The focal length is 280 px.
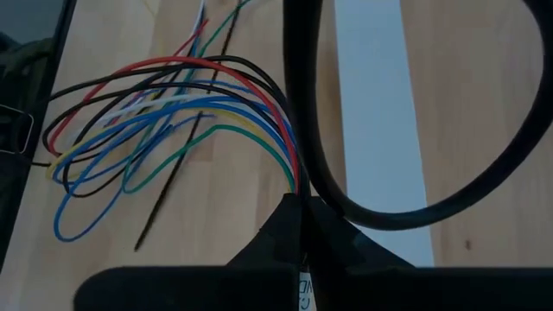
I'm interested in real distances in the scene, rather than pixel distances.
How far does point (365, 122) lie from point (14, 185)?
1.162 feet

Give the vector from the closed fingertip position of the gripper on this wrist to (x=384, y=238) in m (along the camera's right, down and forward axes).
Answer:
(0.061, 0.035, 0.077)

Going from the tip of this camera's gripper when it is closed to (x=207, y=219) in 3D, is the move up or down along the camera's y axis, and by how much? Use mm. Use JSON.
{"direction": "down", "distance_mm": 31}

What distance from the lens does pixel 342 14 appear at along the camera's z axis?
0.762 ft

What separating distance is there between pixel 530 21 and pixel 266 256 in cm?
25.6

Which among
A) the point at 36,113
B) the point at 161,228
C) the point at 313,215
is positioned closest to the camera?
the point at 313,215

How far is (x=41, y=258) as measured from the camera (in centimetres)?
25.9

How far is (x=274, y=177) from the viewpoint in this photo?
0.221 m

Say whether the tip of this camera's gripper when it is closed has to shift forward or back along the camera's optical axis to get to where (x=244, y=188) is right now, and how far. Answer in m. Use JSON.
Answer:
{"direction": "forward", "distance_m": 0.116}

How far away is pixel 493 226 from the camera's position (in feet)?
0.576

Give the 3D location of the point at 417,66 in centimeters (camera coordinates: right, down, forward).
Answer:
(10.6, -6.9, 21.1)

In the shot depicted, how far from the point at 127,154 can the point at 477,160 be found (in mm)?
285

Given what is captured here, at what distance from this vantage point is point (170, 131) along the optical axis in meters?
0.257

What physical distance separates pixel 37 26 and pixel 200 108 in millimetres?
268

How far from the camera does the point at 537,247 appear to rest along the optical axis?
0.550 feet

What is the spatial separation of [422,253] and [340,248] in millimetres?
144

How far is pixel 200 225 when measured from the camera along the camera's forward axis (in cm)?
22.6

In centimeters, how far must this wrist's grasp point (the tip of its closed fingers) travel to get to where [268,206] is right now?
11.0

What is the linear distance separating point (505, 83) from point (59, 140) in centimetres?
40.0

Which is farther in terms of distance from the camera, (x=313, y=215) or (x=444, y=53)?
(x=444, y=53)

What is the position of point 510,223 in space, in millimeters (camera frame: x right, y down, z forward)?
(146, 41, 174)

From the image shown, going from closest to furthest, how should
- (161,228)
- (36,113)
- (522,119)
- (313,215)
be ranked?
1. (313,215)
2. (522,119)
3. (161,228)
4. (36,113)

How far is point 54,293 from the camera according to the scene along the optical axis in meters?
0.244

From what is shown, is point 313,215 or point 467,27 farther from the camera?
point 467,27

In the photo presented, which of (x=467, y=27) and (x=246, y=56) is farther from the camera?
(x=246, y=56)

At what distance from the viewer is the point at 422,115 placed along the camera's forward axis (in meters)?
0.202

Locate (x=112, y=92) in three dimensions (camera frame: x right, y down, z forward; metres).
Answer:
(-0.169, -0.068, 0.285)
